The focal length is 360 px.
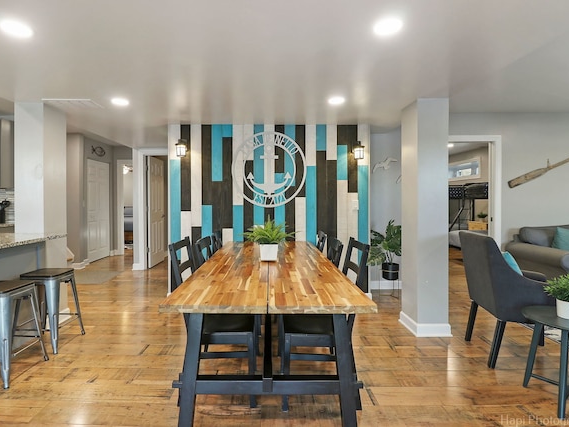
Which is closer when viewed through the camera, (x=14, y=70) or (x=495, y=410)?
(x=495, y=410)

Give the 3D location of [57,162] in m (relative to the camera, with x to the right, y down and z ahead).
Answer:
(-2.27, -0.51, 3.60)

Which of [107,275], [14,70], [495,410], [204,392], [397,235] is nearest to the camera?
[204,392]

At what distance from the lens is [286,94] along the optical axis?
3140mm

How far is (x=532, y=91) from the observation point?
367 cm

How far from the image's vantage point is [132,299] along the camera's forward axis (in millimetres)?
4411

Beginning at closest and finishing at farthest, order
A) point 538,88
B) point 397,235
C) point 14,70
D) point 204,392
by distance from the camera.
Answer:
point 204,392 < point 14,70 < point 538,88 < point 397,235

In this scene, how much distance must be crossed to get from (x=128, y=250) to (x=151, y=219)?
8.77 ft

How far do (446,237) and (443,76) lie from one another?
1.40m

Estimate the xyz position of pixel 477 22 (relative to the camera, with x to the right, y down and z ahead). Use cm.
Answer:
(99, -98, 190)

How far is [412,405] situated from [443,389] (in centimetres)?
32

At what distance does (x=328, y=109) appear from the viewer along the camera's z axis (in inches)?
144

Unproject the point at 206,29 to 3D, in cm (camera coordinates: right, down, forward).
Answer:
(-42, -99, 195)

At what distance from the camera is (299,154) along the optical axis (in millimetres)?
4395

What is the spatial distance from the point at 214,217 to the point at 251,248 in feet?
3.79

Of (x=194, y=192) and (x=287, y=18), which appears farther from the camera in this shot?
(x=194, y=192)

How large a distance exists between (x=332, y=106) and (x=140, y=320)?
285cm

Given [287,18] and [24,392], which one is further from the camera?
[24,392]

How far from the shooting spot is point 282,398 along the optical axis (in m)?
2.05

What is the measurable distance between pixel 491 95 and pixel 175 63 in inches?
123

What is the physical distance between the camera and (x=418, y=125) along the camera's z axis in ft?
10.7

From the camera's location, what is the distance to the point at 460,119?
449 centimetres

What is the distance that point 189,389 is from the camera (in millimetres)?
1633
